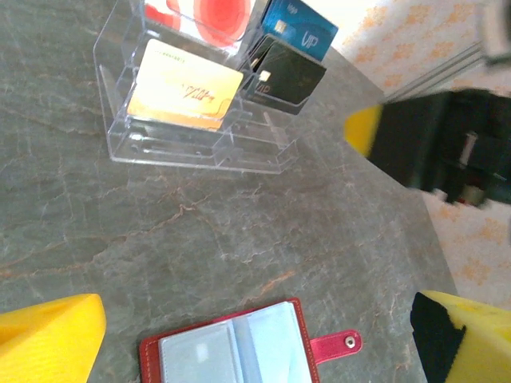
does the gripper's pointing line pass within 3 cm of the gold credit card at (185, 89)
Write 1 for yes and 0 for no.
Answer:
0
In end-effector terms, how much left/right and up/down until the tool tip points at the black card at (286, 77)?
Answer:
2.8 cm to the right / 4.0 cm up
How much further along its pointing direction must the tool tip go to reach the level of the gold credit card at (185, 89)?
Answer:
17.7 cm
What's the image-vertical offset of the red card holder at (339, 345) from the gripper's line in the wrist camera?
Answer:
19.8 cm down
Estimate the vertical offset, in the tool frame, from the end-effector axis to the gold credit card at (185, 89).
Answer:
3.9 cm up
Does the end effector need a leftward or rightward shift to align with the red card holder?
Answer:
right
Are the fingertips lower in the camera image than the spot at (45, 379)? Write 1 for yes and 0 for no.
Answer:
0
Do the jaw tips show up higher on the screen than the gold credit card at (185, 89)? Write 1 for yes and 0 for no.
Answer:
0
